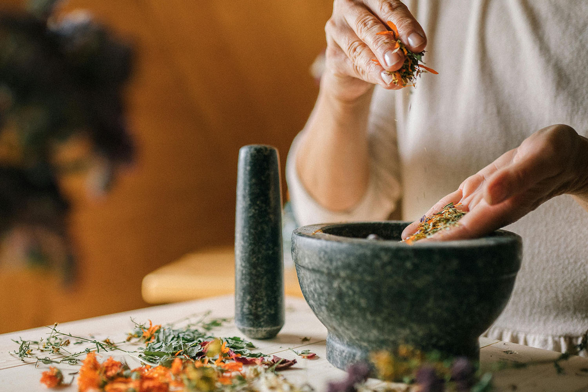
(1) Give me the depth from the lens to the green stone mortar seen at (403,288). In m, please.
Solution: 0.39 meters
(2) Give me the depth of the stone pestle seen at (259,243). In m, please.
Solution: 0.50 meters
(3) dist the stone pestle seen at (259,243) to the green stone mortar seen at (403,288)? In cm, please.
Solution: 16 centimeters
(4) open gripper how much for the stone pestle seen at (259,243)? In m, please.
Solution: 0.04 meters
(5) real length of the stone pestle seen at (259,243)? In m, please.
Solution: 0.17 meters
